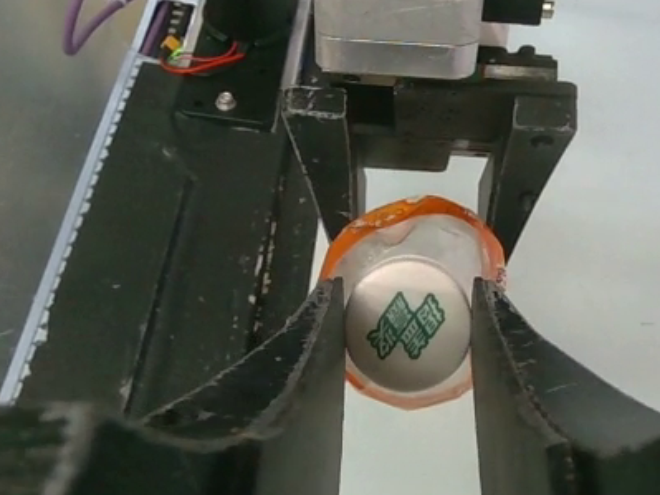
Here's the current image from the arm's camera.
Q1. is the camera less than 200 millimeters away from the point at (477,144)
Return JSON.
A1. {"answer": false}

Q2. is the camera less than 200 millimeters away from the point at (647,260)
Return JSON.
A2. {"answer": false}

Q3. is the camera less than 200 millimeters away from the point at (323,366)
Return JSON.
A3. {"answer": true}

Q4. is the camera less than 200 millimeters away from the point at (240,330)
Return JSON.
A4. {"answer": false}

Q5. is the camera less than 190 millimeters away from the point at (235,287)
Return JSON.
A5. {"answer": false}

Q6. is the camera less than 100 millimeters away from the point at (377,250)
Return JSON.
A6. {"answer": false}

